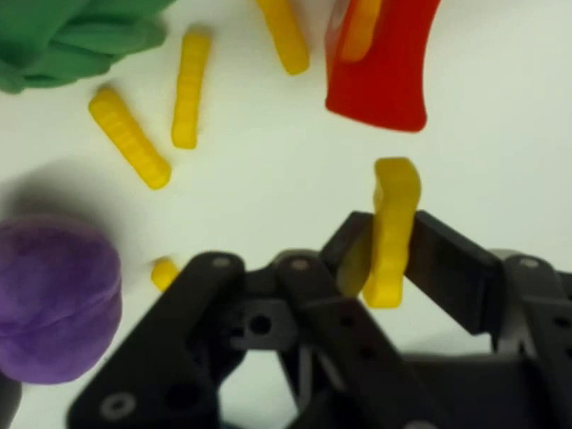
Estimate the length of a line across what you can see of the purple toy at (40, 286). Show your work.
Physical size ≈ 7.8 cm
Edges: (37, 217), (46, 384)
Size in the image = √((46 − 37)² + (384 − 217)²) = 167 px
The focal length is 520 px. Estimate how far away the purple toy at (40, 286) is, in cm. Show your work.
Depth = focal length × physical size ÷ size in the image = 520 × 7.8 ÷ 167 = 24.3 cm
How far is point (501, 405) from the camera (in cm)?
8.5
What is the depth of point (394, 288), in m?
0.12
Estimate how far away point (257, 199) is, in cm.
27.6
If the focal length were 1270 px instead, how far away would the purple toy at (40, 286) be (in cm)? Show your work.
Depth = focal length × physical size ÷ size in the image = 1270 × 7.8 ÷ 167 = 59.3 cm
